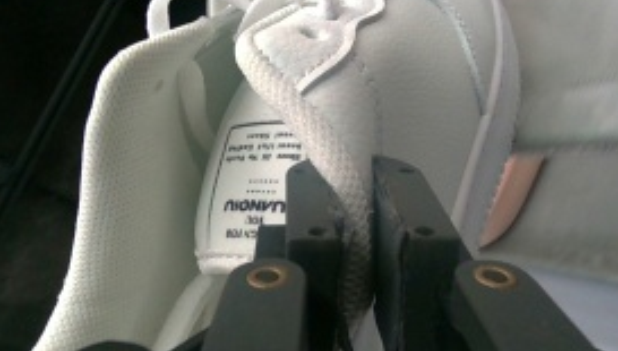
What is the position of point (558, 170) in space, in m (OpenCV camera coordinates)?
(0.199, -0.004, 0.392)

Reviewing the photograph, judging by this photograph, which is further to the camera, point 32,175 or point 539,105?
point 32,175

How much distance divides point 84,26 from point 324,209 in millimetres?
1305

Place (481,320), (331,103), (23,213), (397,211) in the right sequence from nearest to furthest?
(481,320)
(397,211)
(331,103)
(23,213)

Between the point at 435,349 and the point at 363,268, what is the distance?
0.020m

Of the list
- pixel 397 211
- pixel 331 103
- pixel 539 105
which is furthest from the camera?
pixel 539 105

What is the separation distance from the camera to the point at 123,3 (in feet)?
4.032

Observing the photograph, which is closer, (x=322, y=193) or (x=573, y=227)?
(x=322, y=193)

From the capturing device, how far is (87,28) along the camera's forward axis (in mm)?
1208

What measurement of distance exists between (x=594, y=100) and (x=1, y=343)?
138.9 centimetres

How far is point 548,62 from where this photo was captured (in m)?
0.202

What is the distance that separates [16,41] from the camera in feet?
3.732

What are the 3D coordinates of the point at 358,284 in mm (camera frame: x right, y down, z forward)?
(9, 20, 93)

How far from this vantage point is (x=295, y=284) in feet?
0.228

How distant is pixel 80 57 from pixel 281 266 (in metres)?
1.281

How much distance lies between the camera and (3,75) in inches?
44.49

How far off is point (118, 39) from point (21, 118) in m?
0.300

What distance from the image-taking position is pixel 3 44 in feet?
3.689

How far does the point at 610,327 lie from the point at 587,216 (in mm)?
80

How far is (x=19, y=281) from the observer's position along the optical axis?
1.196 m

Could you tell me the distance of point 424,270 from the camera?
0.077 m

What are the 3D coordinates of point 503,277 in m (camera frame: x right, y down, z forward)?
(0.028, 0.015, 0.070)

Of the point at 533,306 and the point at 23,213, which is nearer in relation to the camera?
the point at 533,306
